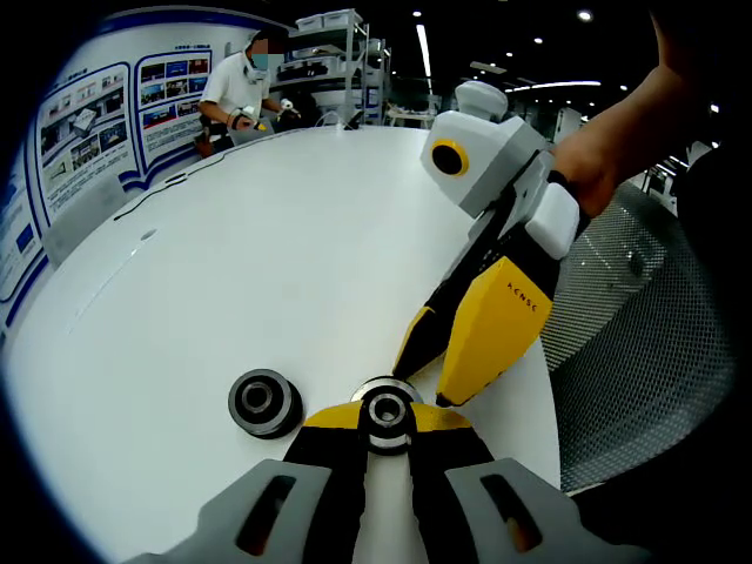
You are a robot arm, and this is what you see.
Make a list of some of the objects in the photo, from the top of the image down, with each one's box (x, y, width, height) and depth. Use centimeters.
white storage bin: [365, 67, 18, 19]; 238.4 cm
white storage bin: [311, 89, 51, 19]; 192.1 cm
silver metal ring: [241, 382, 32, 32]; 12.2 cm
silver metal ring: [369, 394, 38, 34]; 12.1 cm

